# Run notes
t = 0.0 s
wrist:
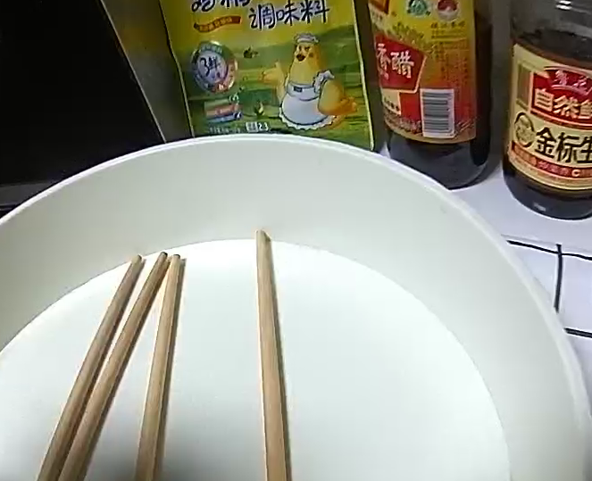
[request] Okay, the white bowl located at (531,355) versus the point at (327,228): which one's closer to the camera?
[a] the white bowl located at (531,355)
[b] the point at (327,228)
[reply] a
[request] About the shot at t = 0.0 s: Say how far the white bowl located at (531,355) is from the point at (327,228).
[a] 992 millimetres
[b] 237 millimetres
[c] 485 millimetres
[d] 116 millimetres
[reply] d
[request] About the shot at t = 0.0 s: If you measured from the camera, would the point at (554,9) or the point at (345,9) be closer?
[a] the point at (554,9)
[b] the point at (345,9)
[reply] a
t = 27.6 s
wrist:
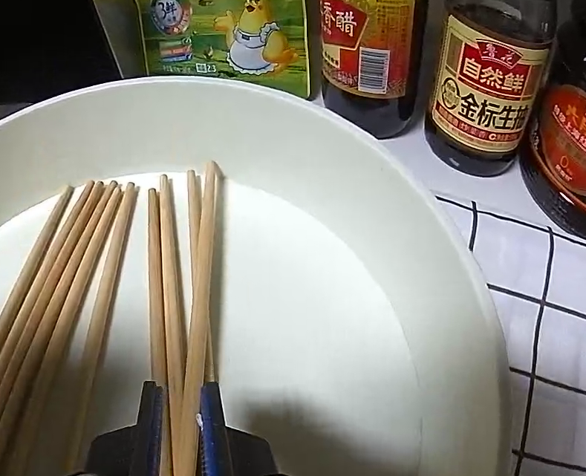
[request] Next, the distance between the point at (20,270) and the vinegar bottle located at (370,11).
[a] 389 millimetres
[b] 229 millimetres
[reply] b
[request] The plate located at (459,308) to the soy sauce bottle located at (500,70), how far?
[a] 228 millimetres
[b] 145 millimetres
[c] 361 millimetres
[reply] b
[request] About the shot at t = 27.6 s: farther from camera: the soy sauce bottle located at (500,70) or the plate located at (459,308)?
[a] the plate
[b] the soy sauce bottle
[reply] b
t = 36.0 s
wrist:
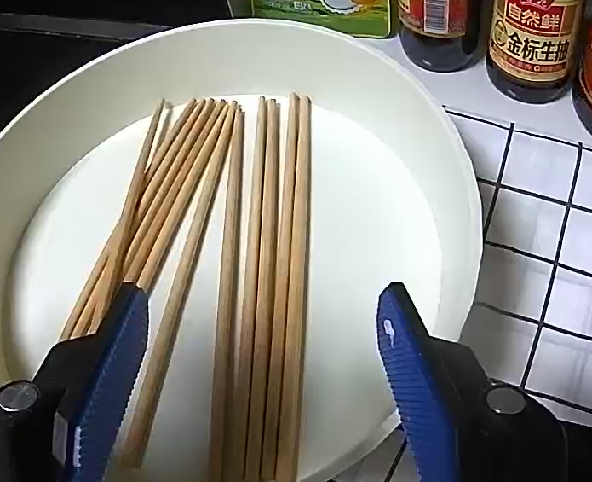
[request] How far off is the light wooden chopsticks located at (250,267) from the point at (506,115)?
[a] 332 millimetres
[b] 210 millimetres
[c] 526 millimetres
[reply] b
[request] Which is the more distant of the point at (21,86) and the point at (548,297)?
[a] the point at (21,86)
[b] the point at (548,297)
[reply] a
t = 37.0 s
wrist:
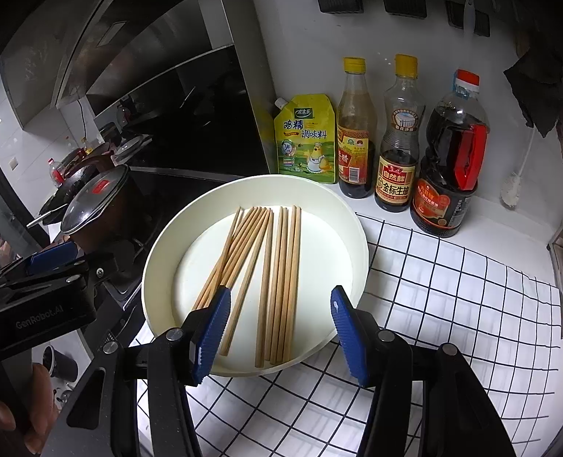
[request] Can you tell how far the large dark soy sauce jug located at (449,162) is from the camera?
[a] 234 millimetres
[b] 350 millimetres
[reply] a
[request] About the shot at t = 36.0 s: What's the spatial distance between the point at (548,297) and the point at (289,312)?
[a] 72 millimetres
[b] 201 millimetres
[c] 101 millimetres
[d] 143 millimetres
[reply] d
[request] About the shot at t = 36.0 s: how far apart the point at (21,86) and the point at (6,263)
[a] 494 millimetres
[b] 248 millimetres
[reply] b
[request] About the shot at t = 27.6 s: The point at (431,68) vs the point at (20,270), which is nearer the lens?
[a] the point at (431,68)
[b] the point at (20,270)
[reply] b
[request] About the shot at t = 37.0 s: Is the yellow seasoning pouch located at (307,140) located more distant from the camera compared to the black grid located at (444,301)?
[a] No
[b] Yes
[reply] b
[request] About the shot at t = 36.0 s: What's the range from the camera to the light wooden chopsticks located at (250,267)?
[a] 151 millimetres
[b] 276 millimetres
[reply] b
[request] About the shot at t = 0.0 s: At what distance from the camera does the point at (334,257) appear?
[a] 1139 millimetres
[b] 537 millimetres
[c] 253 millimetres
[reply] c
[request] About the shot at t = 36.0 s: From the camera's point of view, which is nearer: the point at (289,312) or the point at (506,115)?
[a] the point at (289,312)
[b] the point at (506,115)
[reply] a
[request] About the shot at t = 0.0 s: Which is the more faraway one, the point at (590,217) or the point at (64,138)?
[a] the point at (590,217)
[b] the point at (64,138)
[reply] b
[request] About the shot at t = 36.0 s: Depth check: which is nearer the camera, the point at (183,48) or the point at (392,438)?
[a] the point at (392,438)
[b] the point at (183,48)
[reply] a
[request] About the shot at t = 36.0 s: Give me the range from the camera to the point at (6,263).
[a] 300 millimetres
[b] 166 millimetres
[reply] a
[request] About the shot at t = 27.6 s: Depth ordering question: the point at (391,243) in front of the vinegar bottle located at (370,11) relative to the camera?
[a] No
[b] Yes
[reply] b
